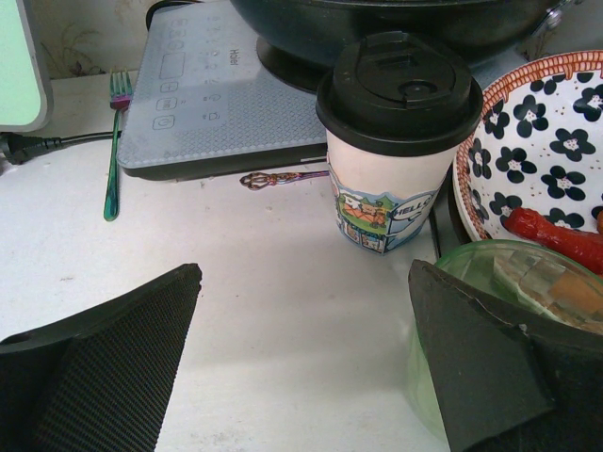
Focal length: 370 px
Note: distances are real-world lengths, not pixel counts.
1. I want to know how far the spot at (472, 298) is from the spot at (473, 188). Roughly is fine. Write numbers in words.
Six inches.
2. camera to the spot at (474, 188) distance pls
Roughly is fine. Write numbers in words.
Nine inches.
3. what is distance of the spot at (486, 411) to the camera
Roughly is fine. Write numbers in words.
Three inches.
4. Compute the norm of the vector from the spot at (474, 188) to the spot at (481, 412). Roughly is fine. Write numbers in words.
Seven inches.
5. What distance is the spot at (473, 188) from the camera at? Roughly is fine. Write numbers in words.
Nine inches.
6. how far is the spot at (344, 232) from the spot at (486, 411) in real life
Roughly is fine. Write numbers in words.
Eight inches.
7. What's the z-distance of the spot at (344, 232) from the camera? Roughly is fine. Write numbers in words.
Eleven inches.
